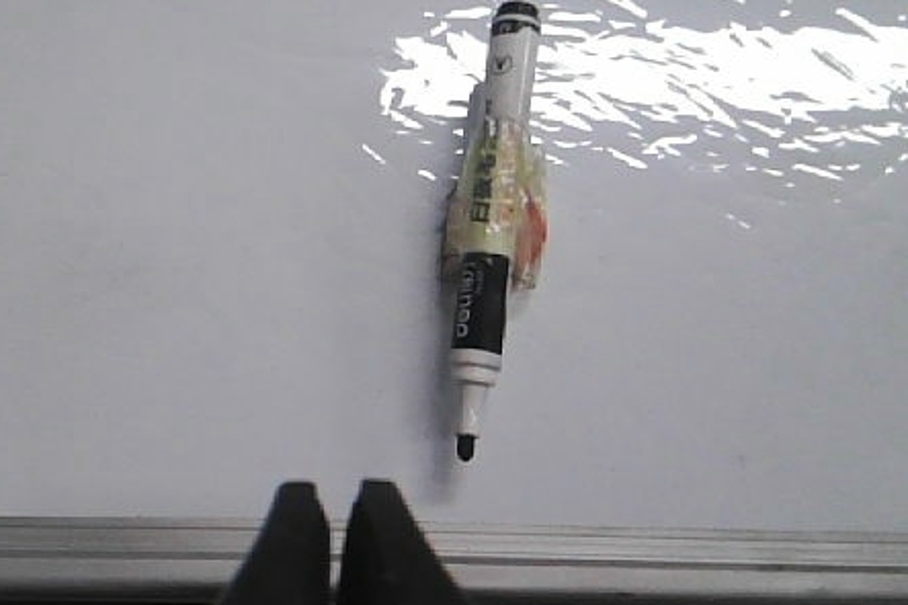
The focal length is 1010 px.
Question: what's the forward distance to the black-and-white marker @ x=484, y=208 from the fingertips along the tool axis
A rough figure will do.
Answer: 171 mm

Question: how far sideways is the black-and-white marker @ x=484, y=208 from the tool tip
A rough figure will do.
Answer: right by 44 mm

